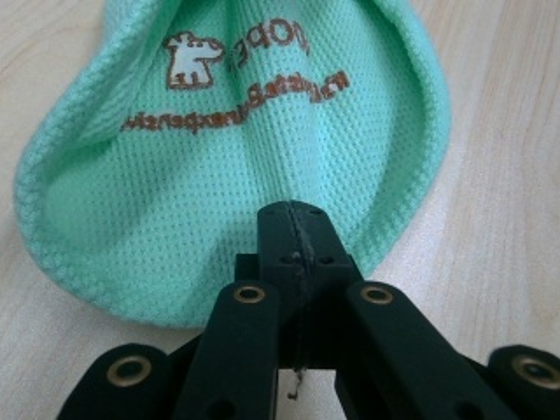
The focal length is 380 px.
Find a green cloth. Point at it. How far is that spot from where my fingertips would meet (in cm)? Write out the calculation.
Where the fingertips would meet: at (287, 235), depth ≈ 11.4 cm
Green cloth: at (245, 104), depth ≈ 10.3 cm
Ahead = object depth − fingertip depth = 10.3 − 11.4 = -1.1 cm
Right of the fingertips ≈ -1.2 cm
Down from the fingertips ≈ -3.6 cm
Total distance = √(ahead² + right² + down²) = √((-1.1)² + (-1.2)² + (-3.6)²) = 4.0 cm
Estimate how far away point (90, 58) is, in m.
0.130
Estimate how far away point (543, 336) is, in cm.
11.6
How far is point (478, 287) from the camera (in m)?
0.119
